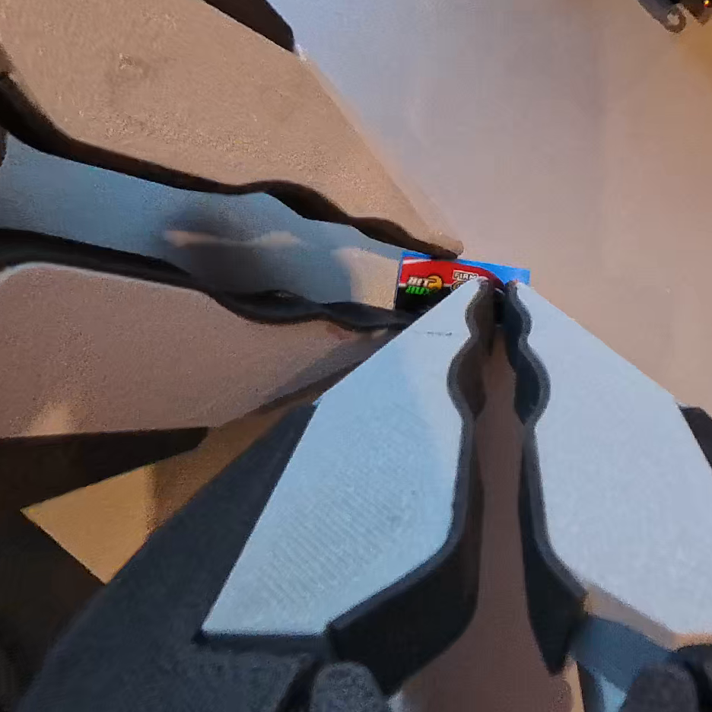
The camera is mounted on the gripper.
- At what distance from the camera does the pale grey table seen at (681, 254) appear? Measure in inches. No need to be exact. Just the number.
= 6
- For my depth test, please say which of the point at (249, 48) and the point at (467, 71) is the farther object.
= point at (467, 71)
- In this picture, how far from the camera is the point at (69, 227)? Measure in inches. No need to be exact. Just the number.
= 6
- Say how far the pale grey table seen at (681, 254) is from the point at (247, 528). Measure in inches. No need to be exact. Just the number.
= 5
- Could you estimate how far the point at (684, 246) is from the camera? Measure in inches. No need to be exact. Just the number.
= 6
